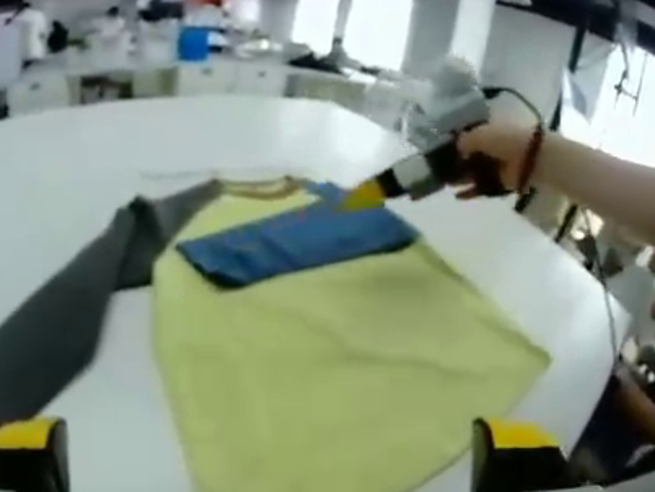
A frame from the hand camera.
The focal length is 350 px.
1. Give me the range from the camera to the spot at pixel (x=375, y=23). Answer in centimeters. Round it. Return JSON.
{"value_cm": 477}
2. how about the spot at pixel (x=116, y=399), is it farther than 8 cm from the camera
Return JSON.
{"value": true}
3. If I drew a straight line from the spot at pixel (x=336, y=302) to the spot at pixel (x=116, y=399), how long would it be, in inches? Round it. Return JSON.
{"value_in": 8}
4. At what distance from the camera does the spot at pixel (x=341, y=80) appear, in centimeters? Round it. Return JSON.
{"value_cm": 269}
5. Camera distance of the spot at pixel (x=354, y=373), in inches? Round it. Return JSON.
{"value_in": 10}
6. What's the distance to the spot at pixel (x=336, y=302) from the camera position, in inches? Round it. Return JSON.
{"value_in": 12}
